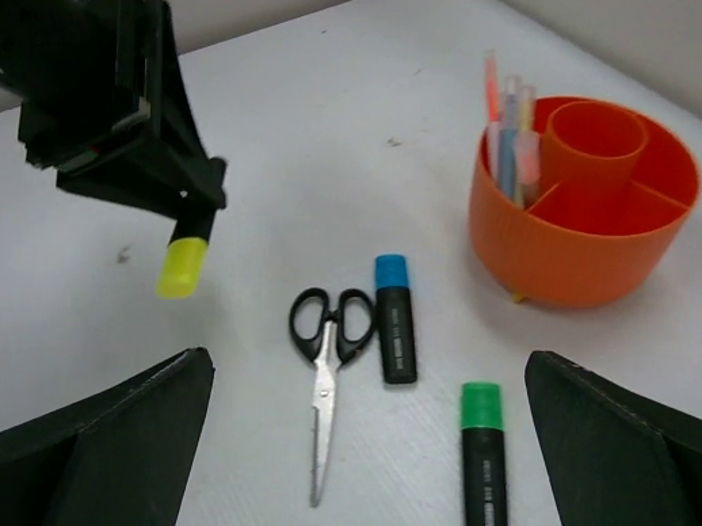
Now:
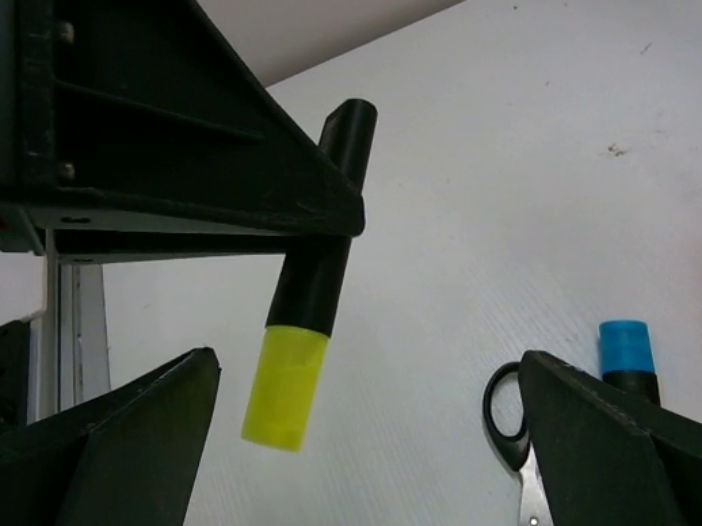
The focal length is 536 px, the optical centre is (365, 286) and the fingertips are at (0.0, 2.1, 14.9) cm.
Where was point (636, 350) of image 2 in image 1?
[397, 274]
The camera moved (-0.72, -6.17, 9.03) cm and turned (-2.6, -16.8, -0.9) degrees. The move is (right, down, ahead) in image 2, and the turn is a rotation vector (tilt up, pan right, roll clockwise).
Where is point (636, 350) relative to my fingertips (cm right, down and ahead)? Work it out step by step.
Match in image 1: (397, 274)
Lens distortion: small
With the camera's turn undone = (397, 274) rotated by (2.6, 16.8, 0.9) degrees = (563, 250)
Parallax in y = 250 - 350 = -100 px
Pixels from centre = 250 - 286 = -36 px
Depth = (focal length · move down - pixels from centre · move ahead) / parallax = (536 · (-6.17) - (-36) · 9.03) / (-100) = (-3307.12 - (-325.08)) / (-100) = -2982.04 / (-100) = 29.8 cm
Right of the camera = (x - centre x) · depth / focal length = (636 - 365) · 29.8 / 536 = 15.1 cm
Down from the camera = (y - centre y) · depth / focal length = (350 - 286) · 29.8 / 536 = 3.6 cm
Offset = (right, down, depth) - fingertips = (15.1, 3.6, 29.8) - (0.0, 2.1, 14.9) = (15.1, 1.5, 14.9) cm
Between the fingers? no
